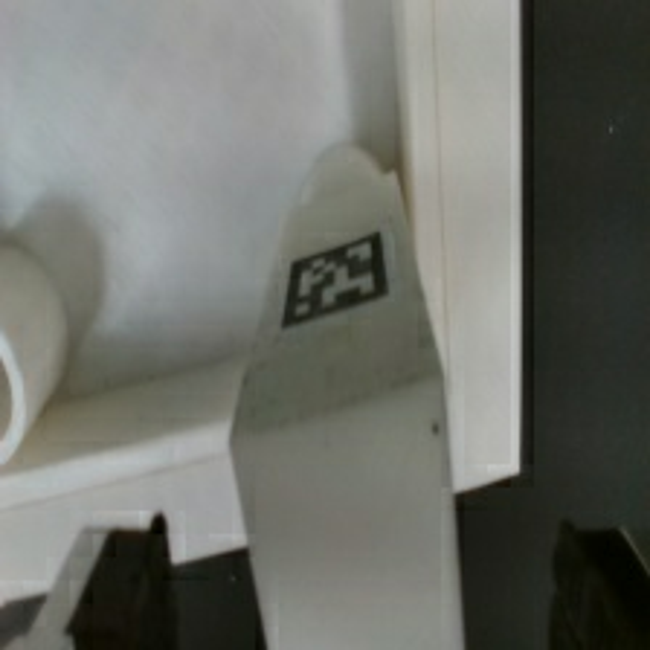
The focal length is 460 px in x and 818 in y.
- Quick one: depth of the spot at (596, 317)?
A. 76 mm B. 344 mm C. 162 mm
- C
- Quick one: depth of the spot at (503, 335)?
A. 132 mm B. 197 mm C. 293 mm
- A
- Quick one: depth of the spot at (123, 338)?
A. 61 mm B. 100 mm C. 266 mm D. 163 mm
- D
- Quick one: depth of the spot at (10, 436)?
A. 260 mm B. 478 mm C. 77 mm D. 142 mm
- D
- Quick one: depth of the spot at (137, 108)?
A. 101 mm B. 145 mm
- B
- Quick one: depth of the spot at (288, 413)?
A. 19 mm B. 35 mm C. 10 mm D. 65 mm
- D
